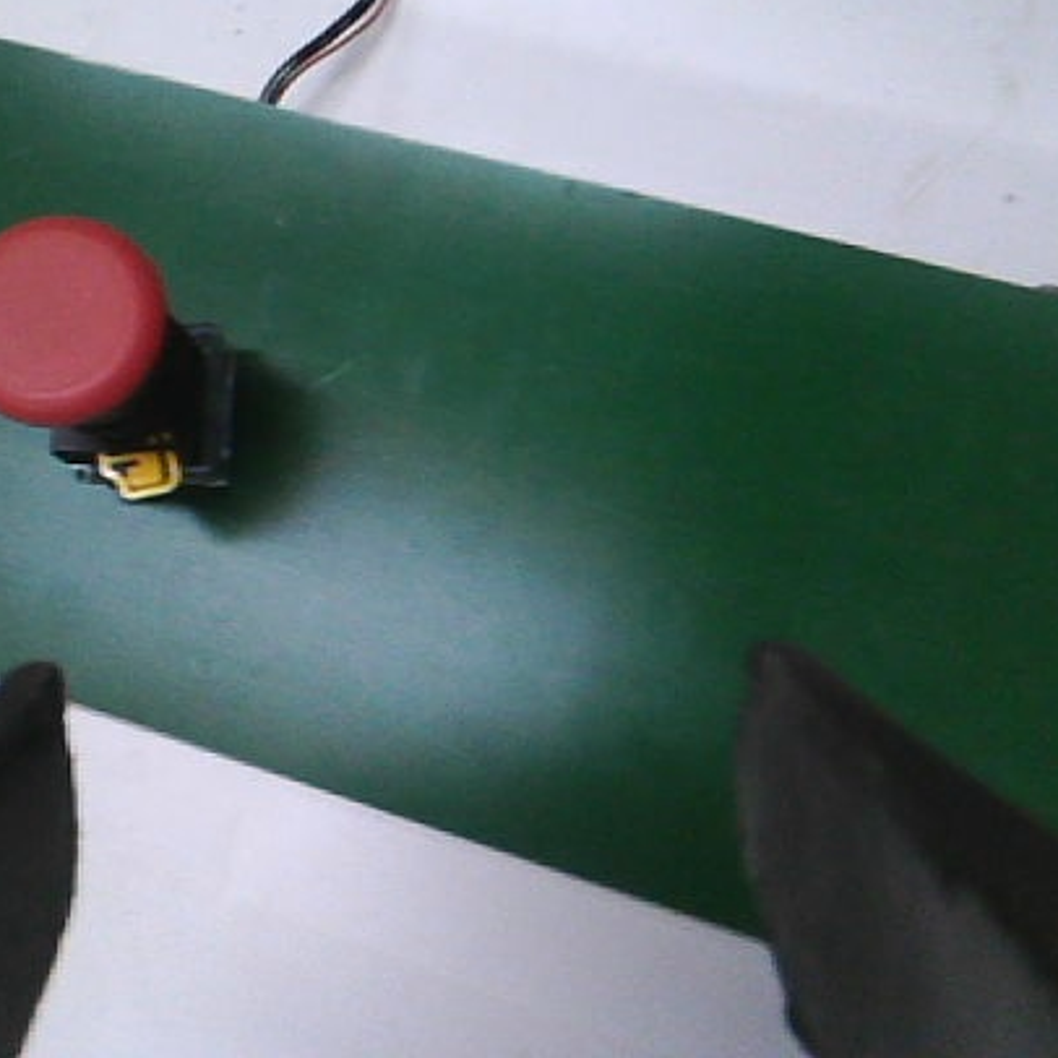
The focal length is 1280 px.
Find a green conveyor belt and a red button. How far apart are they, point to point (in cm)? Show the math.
Green conveyor belt: pixel (579, 439), depth: about 28.0 cm
Red button: pixel (58, 303), depth: about 21.2 cm
Offset across the image: about 9.9 cm
Depth offset = 28.0 - 21.2 = 6.8 cm
Straight-line distance = sqrt(offset across the image^2 + depth offset^2) = sqrt(9.9^2 + 6.8^2) = 12.0 cm
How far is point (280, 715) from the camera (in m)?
0.270
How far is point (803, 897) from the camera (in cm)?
9.9
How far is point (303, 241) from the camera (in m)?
0.298
